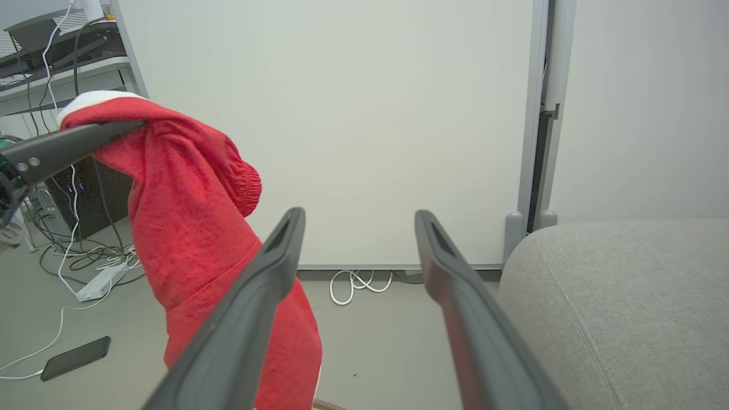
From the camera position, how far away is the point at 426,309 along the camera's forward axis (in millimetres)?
774

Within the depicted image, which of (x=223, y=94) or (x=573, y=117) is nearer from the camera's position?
(x=573, y=117)

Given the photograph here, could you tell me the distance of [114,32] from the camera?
0.77 metres

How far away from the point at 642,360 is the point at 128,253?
5.517 ft

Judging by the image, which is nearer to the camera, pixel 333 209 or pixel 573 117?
pixel 573 117

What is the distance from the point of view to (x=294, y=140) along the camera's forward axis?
0.74 m

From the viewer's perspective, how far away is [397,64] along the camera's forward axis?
622 mm

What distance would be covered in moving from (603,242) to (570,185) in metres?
0.36

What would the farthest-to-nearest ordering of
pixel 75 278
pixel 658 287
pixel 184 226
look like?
pixel 75 278
pixel 658 287
pixel 184 226

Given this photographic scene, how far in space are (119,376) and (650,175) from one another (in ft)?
4.63

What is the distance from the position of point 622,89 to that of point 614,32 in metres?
0.12

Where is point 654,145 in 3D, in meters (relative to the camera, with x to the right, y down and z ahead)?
(0.660, -0.132, 0.594)

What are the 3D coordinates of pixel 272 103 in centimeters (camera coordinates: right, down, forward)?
(-22.8, -25.4, 70.7)

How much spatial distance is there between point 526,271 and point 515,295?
41mm

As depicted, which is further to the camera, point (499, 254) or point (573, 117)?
point (499, 254)

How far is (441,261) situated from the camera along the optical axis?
0.260ft

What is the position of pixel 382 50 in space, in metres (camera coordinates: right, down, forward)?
(0.045, -0.341, 0.615)

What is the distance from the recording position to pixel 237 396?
0.06 m

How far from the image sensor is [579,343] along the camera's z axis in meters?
0.28

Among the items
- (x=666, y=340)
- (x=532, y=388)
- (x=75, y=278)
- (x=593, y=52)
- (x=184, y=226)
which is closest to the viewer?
(x=532, y=388)

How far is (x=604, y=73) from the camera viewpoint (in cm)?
55.7

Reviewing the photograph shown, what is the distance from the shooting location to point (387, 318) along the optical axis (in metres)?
0.77

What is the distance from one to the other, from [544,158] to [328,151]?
1.747ft
